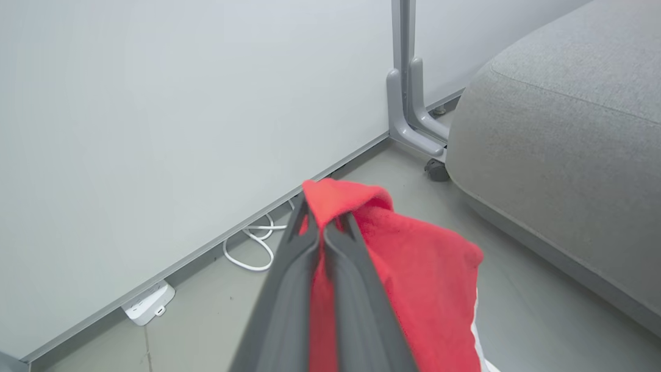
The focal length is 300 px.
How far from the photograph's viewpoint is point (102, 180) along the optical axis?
460mm

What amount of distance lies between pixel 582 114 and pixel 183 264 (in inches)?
28.58

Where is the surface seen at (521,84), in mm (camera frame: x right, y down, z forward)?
(270, -144, 412)

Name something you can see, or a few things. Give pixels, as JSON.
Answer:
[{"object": "cloth", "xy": [427, 294]}]

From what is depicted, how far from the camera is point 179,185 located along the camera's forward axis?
1.775ft

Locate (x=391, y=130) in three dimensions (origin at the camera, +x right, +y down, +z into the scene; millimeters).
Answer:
(167, -154, 811)

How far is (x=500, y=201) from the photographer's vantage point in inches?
19.87

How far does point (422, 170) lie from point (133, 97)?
2.168ft

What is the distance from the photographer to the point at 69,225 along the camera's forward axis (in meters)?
0.465

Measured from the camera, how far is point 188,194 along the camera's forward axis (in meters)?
0.560

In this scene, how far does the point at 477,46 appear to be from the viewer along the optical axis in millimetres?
854

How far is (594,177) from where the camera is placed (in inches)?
14.04

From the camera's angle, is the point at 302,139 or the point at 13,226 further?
the point at 302,139

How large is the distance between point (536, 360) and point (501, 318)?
0.242 ft

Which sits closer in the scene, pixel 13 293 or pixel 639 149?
pixel 639 149

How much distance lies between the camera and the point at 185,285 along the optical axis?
677 millimetres

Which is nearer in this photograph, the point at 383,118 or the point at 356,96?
the point at 356,96

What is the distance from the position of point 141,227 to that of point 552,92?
68.5 cm
